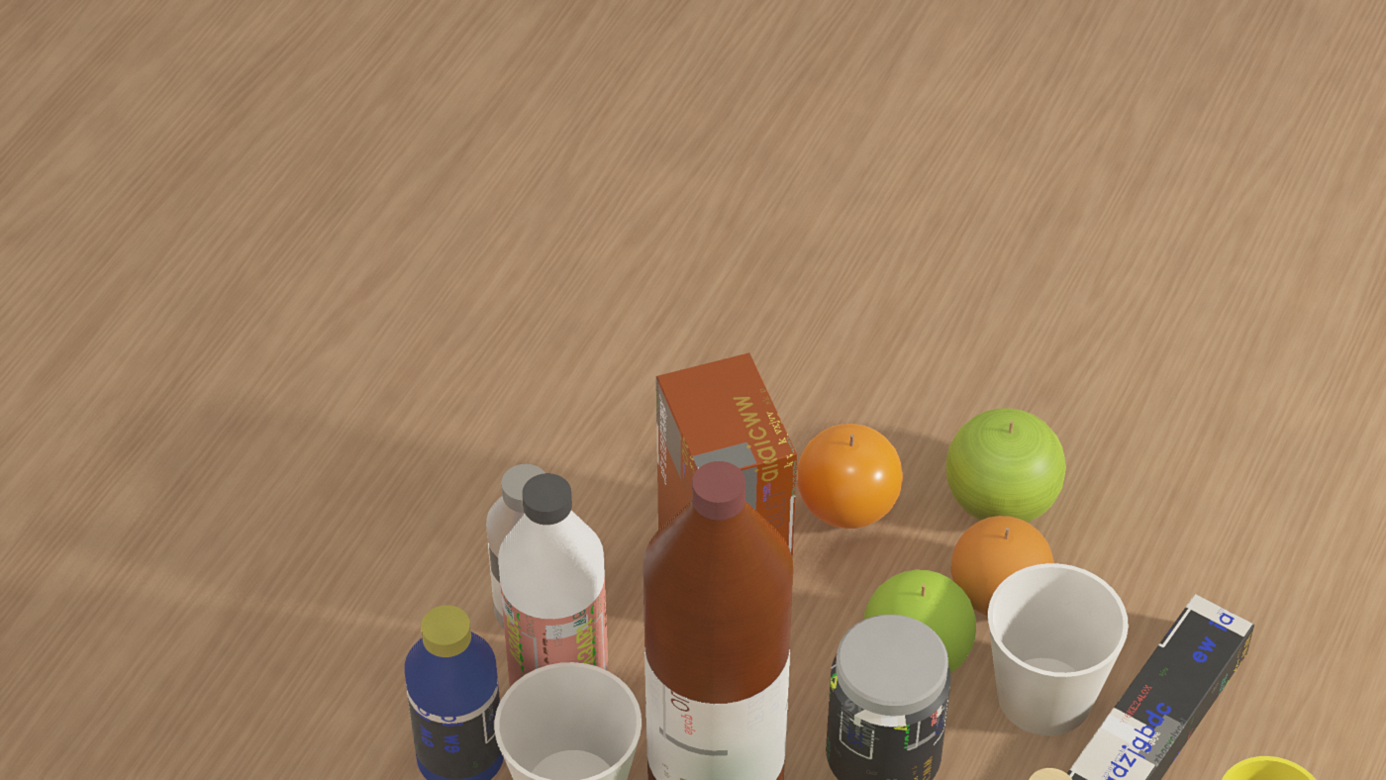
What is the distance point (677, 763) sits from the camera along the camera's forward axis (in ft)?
5.59

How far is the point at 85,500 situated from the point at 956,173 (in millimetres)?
710

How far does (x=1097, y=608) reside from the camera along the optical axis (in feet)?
5.90

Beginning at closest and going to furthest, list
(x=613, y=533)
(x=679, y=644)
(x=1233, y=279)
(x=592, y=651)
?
(x=679, y=644)
(x=592, y=651)
(x=613, y=533)
(x=1233, y=279)

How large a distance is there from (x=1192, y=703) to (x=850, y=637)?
9.31 inches

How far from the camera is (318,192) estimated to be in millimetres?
2139

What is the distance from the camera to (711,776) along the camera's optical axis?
1701 mm

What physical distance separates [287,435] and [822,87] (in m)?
0.54

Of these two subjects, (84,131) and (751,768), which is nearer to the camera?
(751,768)

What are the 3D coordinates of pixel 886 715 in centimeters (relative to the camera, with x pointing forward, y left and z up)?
(170.4, -11.9, -20.1)

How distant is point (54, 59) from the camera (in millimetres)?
2238

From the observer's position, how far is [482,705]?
5.657ft

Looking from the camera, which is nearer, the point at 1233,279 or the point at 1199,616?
the point at 1199,616

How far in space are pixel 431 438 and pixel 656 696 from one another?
1.249 feet

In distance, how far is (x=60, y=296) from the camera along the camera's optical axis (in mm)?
2068

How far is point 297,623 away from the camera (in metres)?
1.87

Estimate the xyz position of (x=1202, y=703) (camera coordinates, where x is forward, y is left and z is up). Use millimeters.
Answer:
(1792, -330, -203)
